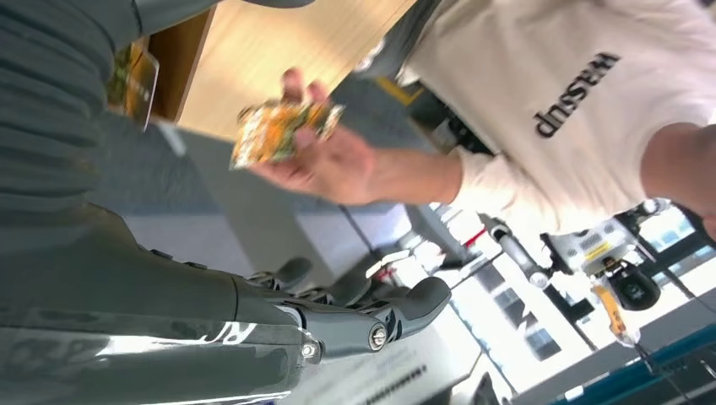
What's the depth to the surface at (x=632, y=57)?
56.8 cm
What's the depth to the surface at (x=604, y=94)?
58.5 cm
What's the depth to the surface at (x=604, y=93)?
58.5 cm
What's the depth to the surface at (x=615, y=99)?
58.1 cm
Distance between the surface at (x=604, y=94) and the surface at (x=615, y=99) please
1.7 cm
